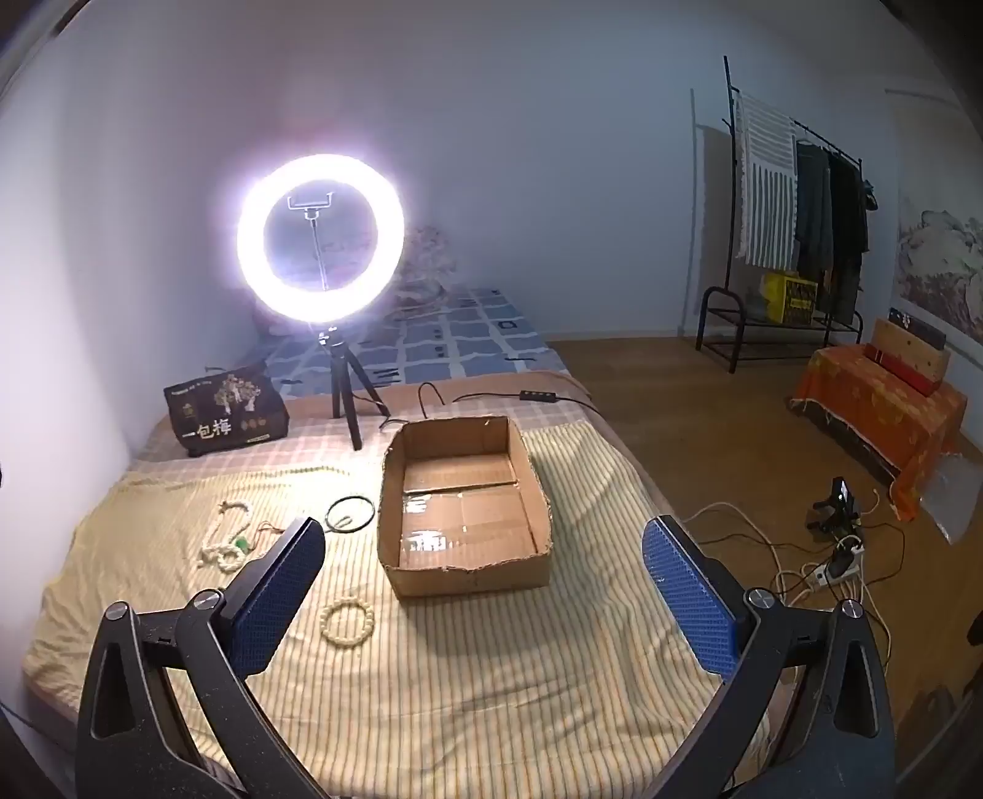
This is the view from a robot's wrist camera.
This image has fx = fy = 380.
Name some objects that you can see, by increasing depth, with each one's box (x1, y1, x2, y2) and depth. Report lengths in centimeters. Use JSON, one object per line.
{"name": "cardboard box", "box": [378, 417, 552, 597], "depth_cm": 47.1}
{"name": "ring light", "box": [237, 154, 404, 323], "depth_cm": 54.9}
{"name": "black snack bag", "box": [164, 361, 289, 457], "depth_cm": 59.2}

